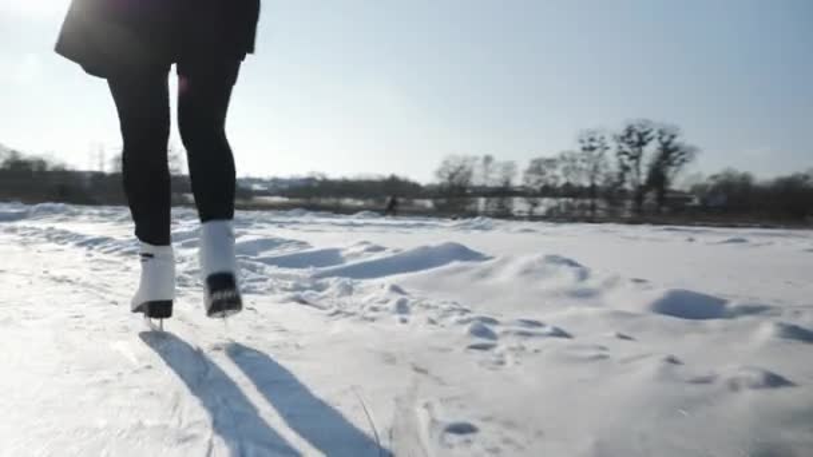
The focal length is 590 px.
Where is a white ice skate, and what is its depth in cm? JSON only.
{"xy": [219, 269], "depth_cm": 164.0}
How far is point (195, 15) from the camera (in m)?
1.68
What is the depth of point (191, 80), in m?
1.71
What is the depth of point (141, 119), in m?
1.77
